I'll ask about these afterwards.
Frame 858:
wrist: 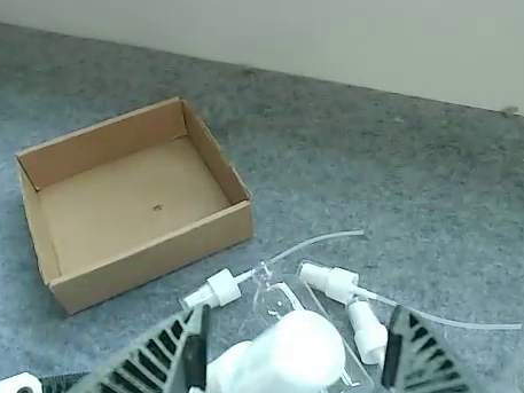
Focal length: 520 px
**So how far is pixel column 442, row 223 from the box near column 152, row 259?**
Measured in 3D, the distance from pixel column 442, row 223 to the box near column 152, row 259 is 0.224 meters.

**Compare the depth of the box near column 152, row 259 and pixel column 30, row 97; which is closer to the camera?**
Of the box near column 152, row 259 and pixel column 30, row 97, nearest the camera position is the box near column 152, row 259.

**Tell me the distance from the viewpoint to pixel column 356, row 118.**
The range from the camera to pixel column 356, row 118 is 0.498 meters.

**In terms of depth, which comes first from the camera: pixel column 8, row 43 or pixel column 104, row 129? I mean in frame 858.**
Looking at pixel column 8, row 43 and pixel column 104, row 129, the camera sits closer to pixel column 104, row 129.

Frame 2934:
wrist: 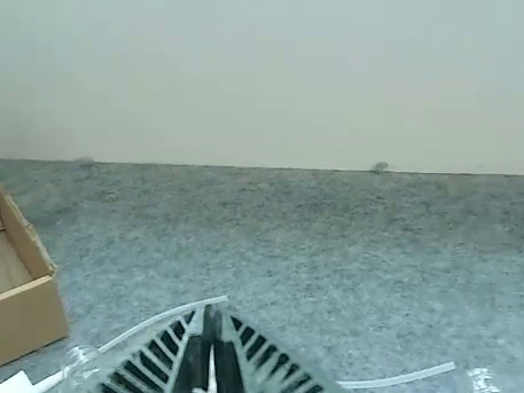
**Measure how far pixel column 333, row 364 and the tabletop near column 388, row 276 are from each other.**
As the crow flies, pixel column 333, row 364 to the tabletop near column 388, row 276 is 0.079 meters.

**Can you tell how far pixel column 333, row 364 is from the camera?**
Along the camera's viewing axis, pixel column 333, row 364 is 0.255 meters out.

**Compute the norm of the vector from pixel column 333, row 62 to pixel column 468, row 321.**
The estimated distance from pixel column 468, row 321 to pixel column 333, row 62 is 0.221 meters.

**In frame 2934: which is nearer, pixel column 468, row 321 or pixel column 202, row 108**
Of the two, pixel column 468, row 321 and pixel column 202, row 108, the one nearest the camera is pixel column 468, row 321.

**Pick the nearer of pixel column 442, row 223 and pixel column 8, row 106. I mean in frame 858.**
Weighing pixel column 442, row 223 against pixel column 8, row 106 for camera distance, the nearer is pixel column 442, row 223.

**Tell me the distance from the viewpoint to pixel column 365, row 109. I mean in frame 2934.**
Measured from the camera, pixel column 365, row 109 is 0.421 meters away.

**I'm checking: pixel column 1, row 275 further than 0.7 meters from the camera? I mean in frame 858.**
No

